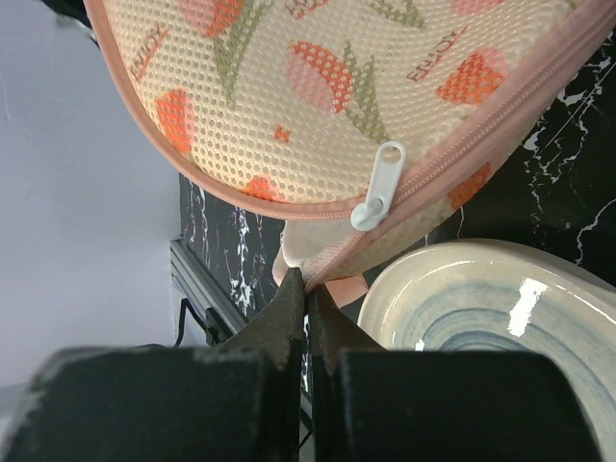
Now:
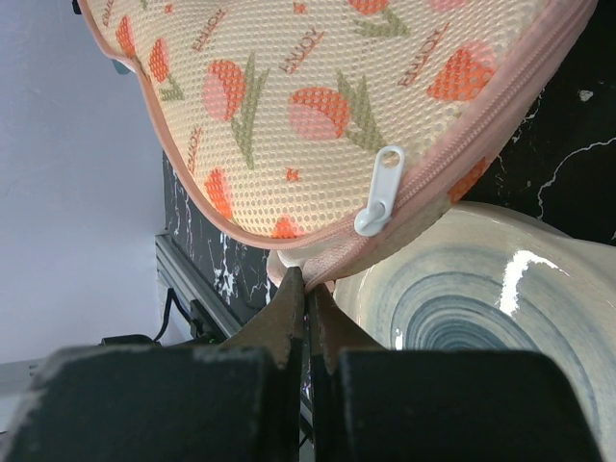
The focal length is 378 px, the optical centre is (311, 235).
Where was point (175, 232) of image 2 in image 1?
[191, 239]
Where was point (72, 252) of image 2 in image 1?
[89, 258]
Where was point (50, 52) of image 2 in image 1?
[69, 62]
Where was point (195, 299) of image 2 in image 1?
[211, 308]
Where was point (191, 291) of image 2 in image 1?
[207, 300]
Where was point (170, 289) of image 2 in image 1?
[186, 298]
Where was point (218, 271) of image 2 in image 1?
[234, 282]
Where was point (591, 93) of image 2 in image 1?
out of view
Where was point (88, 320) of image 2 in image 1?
[103, 324]
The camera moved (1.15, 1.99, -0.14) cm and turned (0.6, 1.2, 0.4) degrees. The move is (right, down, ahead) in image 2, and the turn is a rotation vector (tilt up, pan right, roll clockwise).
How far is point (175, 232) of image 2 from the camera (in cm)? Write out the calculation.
In image 1: (191, 239)
Lens distortion: small
Without the rotation = (191, 239) rotated by (-0.6, -1.2, -0.4) degrees = (182, 244)
Parallax in y = 244 - 232 = 12 px
Pixels from centre = 244 - 235 = 9 px
Depth = (focal length · move down - pixels from centre · move ahead) / parallax = (378 · 1.99 - 9 · (-0.14)) / 12 = (752.22 - (-1.26)) / 12 = 753.48 / 12 = 62.8 cm
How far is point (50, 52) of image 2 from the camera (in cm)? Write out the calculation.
In image 1: (69, 62)
Lens distortion: small
Without the rotation = (69, 62) rotated by (-0.6, -1.2, -0.4) degrees = (58, 66)
Parallax in y = 66 - 52 = 14 px
Pixels from centre = 66 - 235 = -169 px
Depth = (focal length · move down - pixels from centre · move ahead) / parallax = (378 · 1.99 - (-169) · (-0.14)) / 14 = (752.22 - 23.66) / 14 = 728.56 / 14 = 52.0 cm
